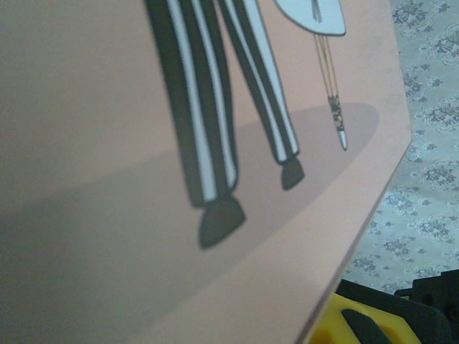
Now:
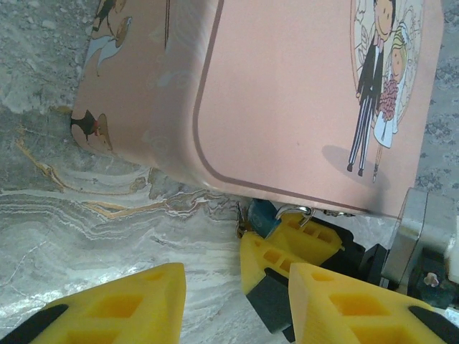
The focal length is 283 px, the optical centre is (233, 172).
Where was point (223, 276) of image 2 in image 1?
out of view
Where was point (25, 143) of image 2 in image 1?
out of view
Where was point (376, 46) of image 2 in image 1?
out of view
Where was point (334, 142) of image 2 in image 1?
moved
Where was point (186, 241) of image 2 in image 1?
out of view
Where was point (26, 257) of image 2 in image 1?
out of view
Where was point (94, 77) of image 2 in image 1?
out of view
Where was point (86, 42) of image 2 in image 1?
out of view
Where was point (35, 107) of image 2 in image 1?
out of view
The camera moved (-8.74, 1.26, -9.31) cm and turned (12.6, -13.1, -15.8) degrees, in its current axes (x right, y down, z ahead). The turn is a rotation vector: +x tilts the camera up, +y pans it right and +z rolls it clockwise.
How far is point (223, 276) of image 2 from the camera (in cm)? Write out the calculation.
Match in image 1: out of view, so can't triangulate
Depth by eye ≈ 20.6 cm
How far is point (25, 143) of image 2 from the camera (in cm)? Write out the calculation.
Match in image 1: out of view, so can't triangulate
Depth by eye ≈ 11.0 cm
